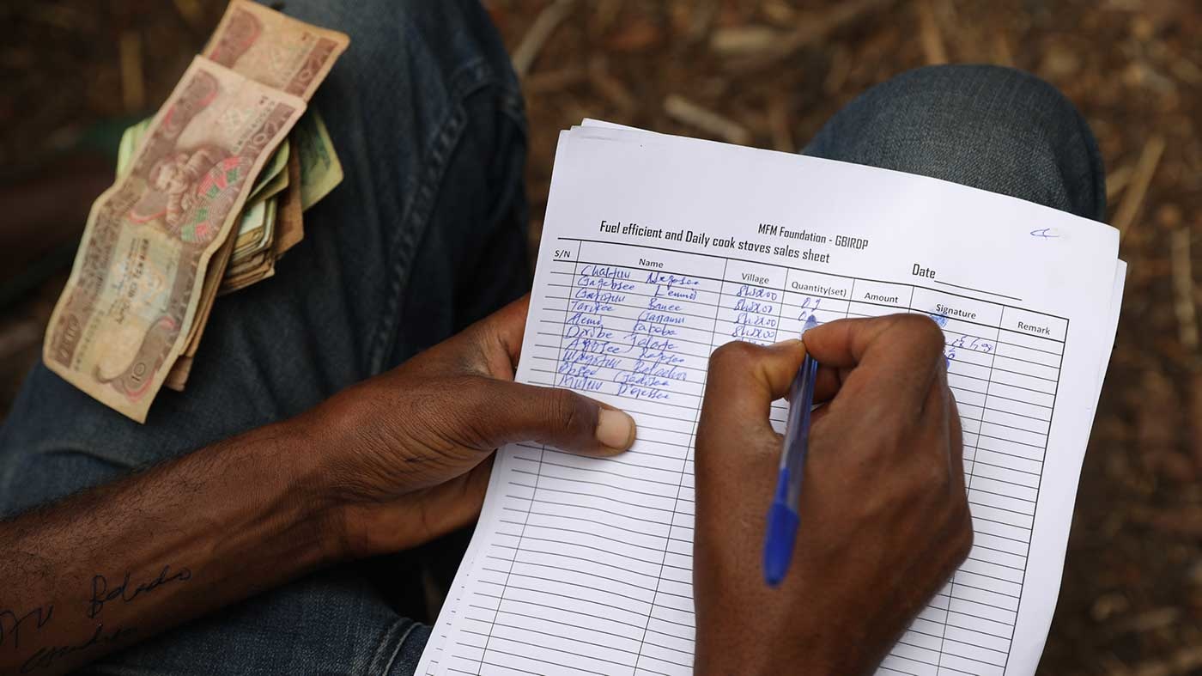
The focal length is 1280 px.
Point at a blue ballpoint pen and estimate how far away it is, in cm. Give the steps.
Position in the image: (790, 471)
Endpoints: (773, 585), (811, 315)
Size in pixels = sqrt((811 - 773)^2 + (585 - 315)^2) = 273 px
Real size ≈ 8.0 cm
Distance from the camera = focal length * real size / size in pixels = 1280 * 8.0 / 273 = 37.5 cm
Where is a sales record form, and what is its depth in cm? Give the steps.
Position in the image: (765, 289)
Endpoints: (490, 486), (1120, 279)
Size in pixels = sqrt((1120 - 490)^2 + (486 - 279)^2) = 663 px
Real size ≈ 23.3 cm
Distance from the camera = focal length * real size / size in pixels = 1280 * 23.3 / 663 = 45.0 cm
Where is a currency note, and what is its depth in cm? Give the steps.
Position in the image: (162, 234)
Endpoints: (83, 389), (242, 78)
Size in pixels = sqrt((242 - 83)^2 + (389 - 78)^2) = 349 px
Real size ≈ 14.1 cm
Distance from the camera = focal length * real size / size in pixels = 1280 * 14.1 / 349 = 51.7 cm
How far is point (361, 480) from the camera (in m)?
0.470
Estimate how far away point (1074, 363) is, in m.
0.442
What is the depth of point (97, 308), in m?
0.526
